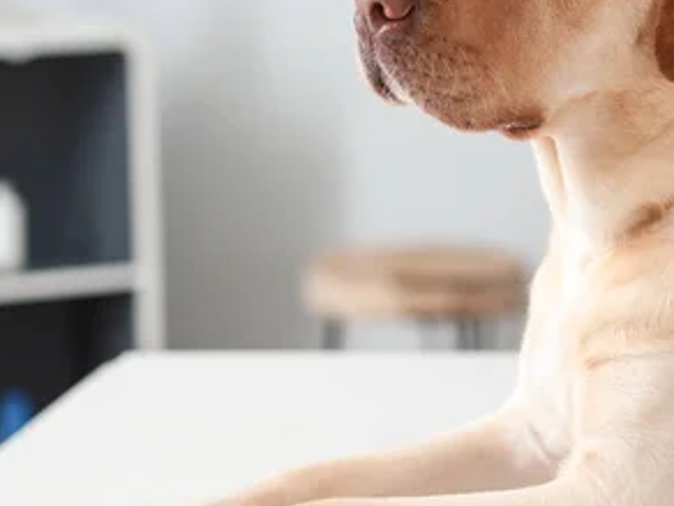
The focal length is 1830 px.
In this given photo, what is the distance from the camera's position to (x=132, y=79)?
12.9 feet

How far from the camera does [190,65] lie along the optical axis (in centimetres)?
439

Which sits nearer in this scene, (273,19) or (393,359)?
(393,359)

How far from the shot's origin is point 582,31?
134 centimetres

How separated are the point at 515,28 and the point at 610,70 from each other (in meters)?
0.08

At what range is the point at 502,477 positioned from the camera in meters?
1.54

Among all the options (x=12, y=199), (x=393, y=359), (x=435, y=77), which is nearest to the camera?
(x=435, y=77)

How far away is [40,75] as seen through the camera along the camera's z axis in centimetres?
411

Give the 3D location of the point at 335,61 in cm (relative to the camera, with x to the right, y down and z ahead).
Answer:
(0, -45, 426)

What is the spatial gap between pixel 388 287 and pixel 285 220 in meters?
0.85

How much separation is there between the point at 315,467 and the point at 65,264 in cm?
265

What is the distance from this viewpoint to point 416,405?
1899 mm

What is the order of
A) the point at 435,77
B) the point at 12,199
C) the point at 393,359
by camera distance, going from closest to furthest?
1. the point at 435,77
2. the point at 393,359
3. the point at 12,199

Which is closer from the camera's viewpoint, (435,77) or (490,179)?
(435,77)

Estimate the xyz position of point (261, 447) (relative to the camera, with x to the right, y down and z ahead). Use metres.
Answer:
(-0.07, 0.18, 1.76)

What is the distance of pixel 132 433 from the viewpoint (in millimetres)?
1812

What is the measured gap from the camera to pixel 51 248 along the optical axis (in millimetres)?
4207

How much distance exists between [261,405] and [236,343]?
2566mm

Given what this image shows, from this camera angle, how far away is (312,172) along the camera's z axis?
4.34 m

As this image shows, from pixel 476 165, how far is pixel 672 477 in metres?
2.94

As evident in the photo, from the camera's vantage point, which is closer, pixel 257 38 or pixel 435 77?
pixel 435 77

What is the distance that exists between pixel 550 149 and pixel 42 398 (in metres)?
2.90

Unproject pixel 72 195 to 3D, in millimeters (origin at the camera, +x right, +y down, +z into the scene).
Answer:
(-596, -131, 4179)
